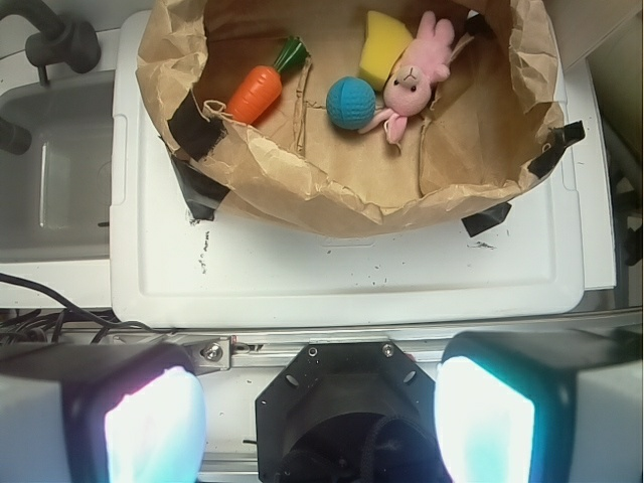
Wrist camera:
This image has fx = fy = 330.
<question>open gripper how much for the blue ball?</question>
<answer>Looks like 0.038 meters.</answer>
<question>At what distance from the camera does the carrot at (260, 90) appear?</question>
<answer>The carrot at (260, 90) sits about 0.267 meters away.</answer>
